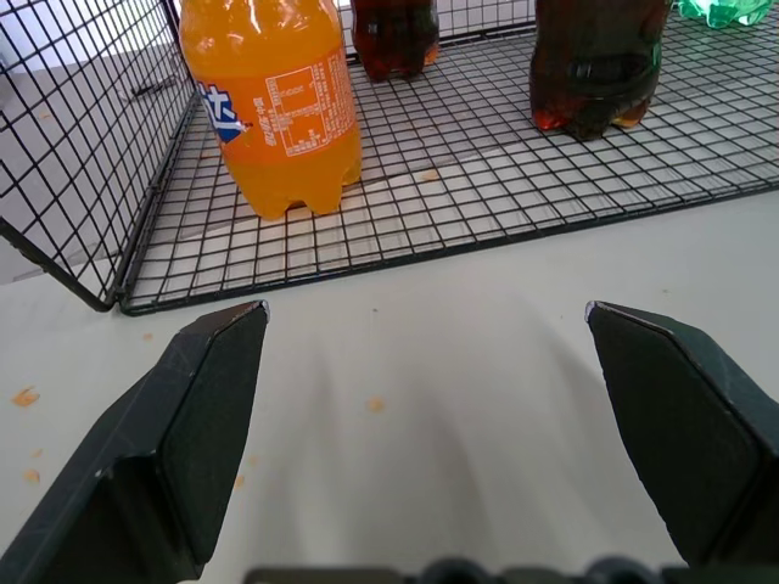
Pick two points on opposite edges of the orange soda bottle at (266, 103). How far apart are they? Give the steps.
Real size: about 6.0 cm
Opposite edges: (211, 114), (351, 88)
Size in the image = sqrt((351 - 211)^2 + (114 - 88)^2) = 142 px
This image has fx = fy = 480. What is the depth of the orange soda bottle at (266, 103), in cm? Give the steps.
Depth = focal length * real size / size in the image = 480 * 6.0 / 142 = 20.3 cm
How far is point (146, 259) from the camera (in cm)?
21.9
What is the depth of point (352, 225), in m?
0.22
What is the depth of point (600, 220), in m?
0.20
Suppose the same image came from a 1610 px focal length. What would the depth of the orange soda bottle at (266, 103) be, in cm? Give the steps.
Depth = focal length * real size / size in the image = 1610 * 6.0 / 142 = 68.0 cm
